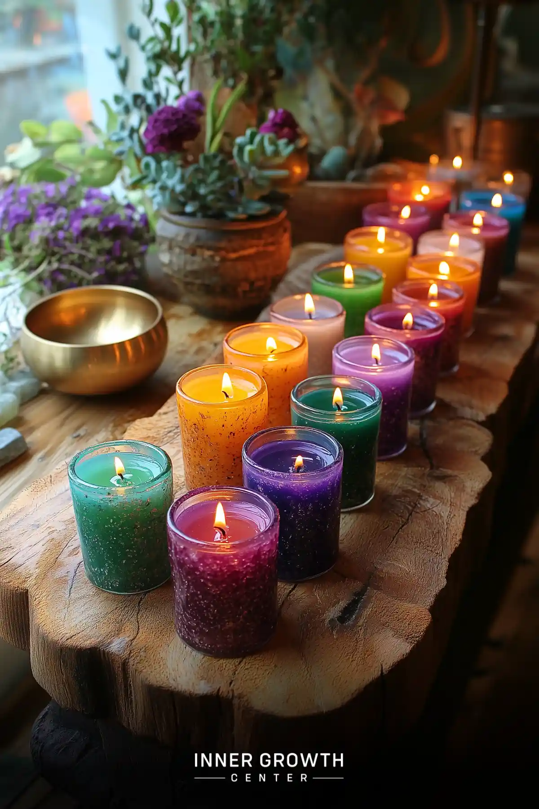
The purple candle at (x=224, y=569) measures 50 mm across.
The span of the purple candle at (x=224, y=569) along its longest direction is 83 mm.
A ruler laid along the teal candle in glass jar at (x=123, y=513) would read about 77 mm.
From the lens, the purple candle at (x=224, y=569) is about 584 mm away.
